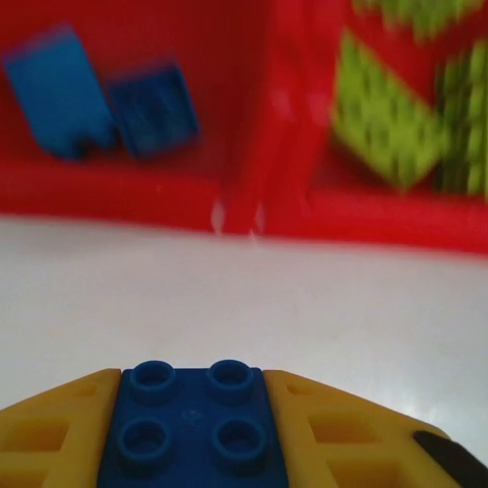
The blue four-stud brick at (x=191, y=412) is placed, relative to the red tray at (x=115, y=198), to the right in this shot.
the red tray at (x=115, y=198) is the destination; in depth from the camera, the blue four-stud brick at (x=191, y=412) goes farther
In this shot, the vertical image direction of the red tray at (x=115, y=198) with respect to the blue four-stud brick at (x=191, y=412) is up.
